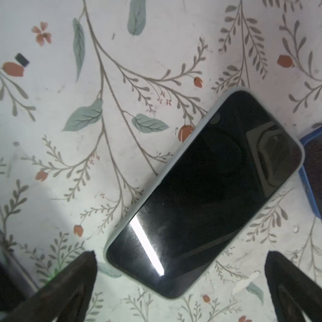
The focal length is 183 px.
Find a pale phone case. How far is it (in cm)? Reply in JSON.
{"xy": [300, 153], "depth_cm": 13.1}
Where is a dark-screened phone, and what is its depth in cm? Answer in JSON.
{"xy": [204, 193], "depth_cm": 12.8}
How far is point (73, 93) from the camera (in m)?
0.112
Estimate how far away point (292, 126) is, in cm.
13.3
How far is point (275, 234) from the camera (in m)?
0.154
